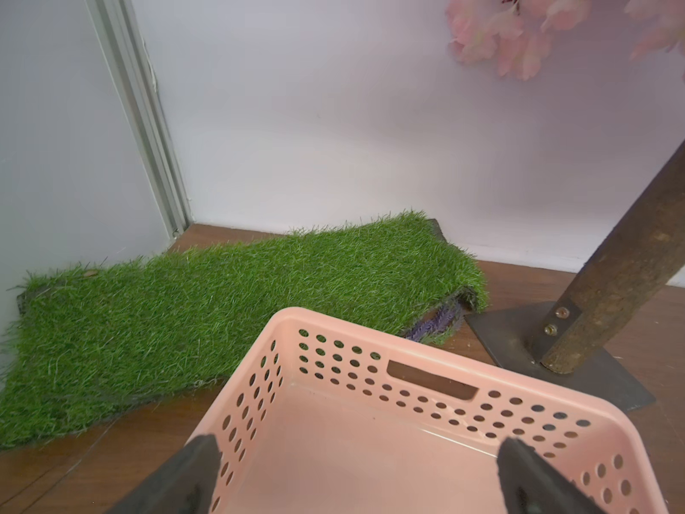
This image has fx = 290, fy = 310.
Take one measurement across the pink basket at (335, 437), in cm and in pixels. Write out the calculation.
Physical size ≈ 27.1 cm
Opposite edges: (208, 410), (618, 410)
Apparent size = 618 - 208 = 410 px
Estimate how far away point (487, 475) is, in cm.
24.1
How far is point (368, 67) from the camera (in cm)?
34.8
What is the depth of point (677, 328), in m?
0.415
